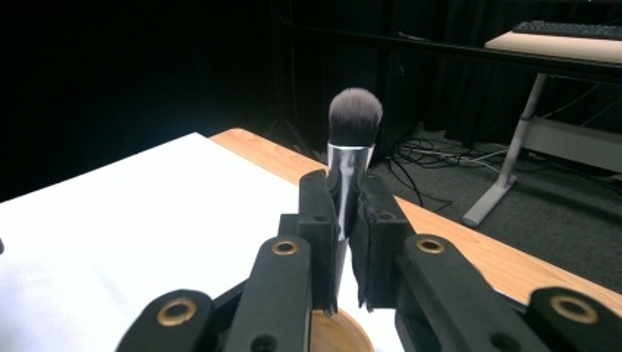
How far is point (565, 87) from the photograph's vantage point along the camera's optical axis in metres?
1.433

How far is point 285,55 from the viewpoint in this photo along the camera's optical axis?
147.2 cm

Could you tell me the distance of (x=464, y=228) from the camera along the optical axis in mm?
436

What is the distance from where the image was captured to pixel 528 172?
1.776 m

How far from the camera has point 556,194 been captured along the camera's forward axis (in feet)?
5.256

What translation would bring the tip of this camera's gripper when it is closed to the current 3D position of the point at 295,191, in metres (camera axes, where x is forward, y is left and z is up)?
(0.374, 0.031, -0.017)

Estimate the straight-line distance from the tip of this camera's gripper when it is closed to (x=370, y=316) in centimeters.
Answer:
24.3

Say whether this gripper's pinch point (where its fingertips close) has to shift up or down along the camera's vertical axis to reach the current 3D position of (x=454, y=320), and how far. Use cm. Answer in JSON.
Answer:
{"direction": "down", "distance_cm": 1.7}

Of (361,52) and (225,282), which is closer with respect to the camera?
(225,282)

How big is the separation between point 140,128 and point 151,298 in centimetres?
102.4

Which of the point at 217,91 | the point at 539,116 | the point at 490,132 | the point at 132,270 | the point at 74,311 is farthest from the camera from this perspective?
the point at 490,132

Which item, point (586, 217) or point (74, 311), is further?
point (586, 217)

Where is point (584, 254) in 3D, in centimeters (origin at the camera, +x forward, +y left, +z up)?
(126.7, -109.8, -31.5)

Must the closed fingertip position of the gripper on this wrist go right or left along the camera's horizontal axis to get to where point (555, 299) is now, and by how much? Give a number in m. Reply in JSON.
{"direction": "right", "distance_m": 0.034}

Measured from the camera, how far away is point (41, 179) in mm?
1002

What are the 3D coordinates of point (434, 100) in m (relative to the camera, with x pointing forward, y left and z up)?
(2.034, -0.796, 0.482)

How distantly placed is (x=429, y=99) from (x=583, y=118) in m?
0.801

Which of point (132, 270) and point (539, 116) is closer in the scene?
point (132, 270)

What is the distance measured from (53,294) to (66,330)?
5.8cm

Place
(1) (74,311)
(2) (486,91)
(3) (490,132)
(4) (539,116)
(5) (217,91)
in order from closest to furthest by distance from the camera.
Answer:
(1) (74,311) < (5) (217,91) < (4) (539,116) < (2) (486,91) < (3) (490,132)

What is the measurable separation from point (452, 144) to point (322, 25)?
3.906ft

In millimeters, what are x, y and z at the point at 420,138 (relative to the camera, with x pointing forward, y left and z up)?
(2105, -725, 246)

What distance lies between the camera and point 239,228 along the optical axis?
421 millimetres

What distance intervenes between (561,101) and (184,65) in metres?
1.676

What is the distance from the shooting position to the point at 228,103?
1.464m

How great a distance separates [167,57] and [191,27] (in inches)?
5.91

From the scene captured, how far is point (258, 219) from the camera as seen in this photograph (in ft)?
1.428
